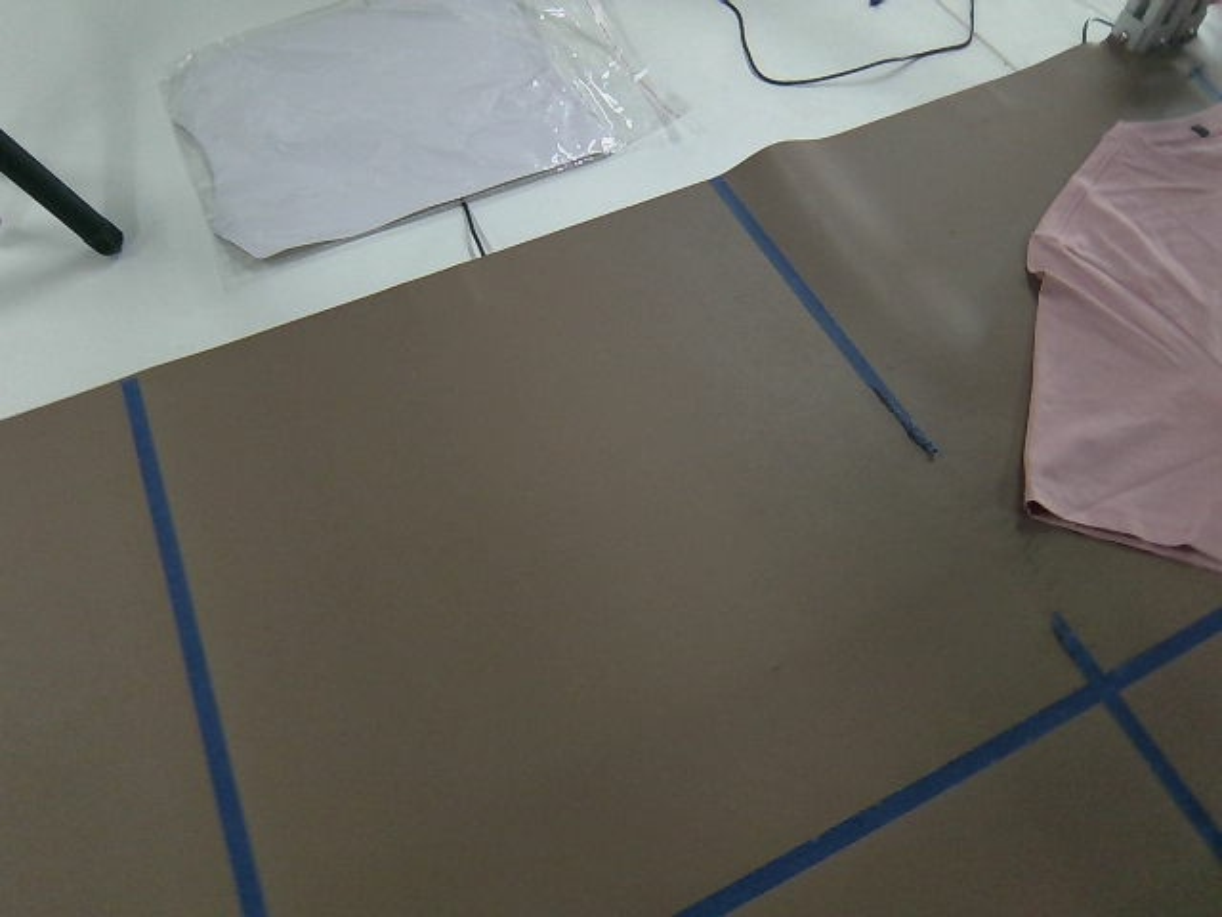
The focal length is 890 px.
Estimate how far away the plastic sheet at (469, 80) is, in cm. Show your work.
Actual span ~ 40.0 cm
Edge pixels: (207, 164), (613, 35)
Apparent span = sqrt((613 - 207)**2 + (164 - 35)**2) = 426 px
Depth = focal length * actual span / apparent span = 890 * 40.0 / 426 = 83.6 cm
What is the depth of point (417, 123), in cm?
79.8
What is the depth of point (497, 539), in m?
0.480
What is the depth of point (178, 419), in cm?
51.6
